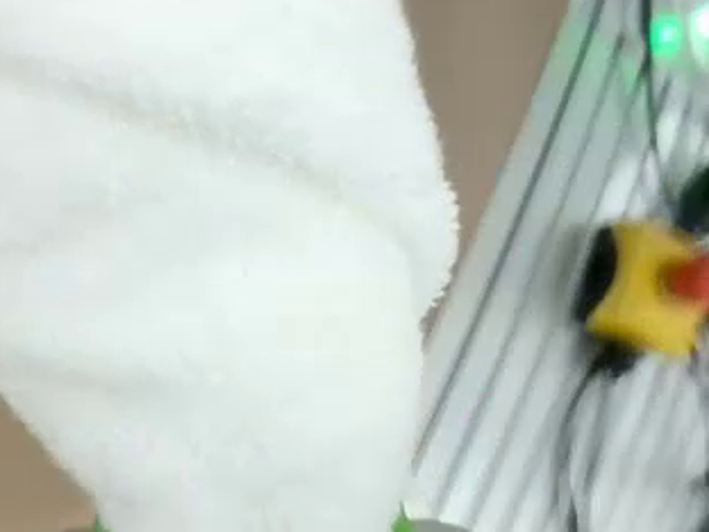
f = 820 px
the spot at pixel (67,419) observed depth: 3.7 inches
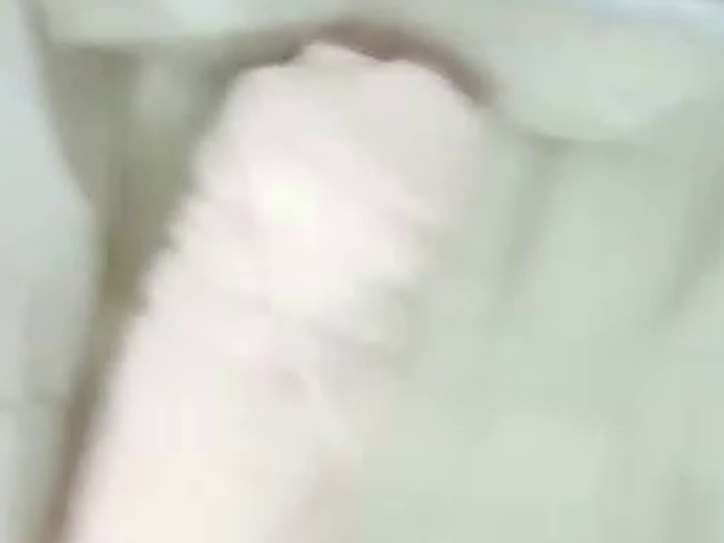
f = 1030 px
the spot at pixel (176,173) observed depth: 13.4 inches
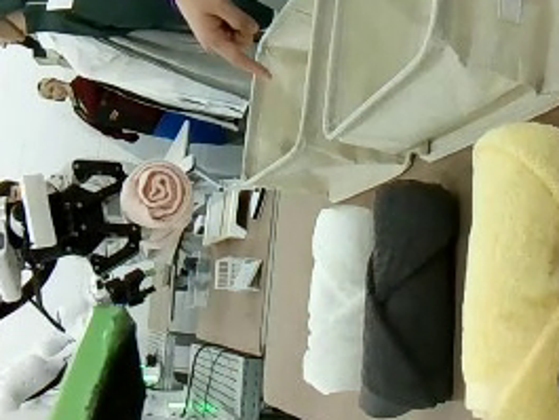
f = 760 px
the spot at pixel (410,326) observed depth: 26.4 inches
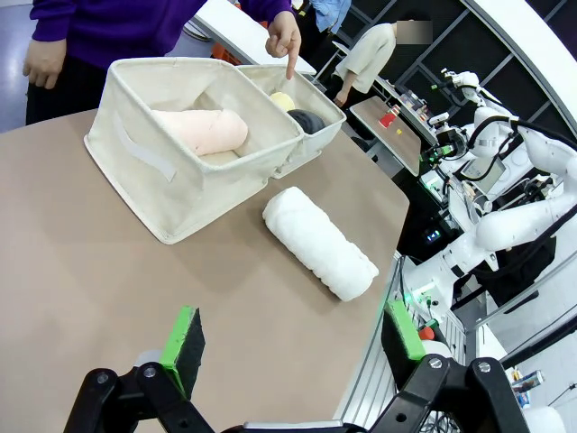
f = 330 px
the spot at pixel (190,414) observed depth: 2.9 inches
